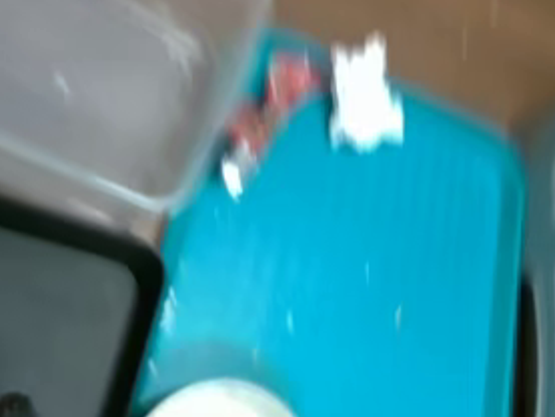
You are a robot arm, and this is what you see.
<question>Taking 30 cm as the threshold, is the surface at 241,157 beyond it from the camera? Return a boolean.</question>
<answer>True</answer>
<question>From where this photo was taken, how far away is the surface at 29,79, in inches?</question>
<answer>17.6 in.</answer>
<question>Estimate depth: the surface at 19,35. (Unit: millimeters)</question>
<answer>454 mm.</answer>
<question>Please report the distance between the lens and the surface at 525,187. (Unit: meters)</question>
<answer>0.594 m.</answer>
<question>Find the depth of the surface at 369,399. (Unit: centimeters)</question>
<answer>48.4 cm.</answer>
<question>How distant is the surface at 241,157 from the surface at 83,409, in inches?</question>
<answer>8.0 in.</answer>
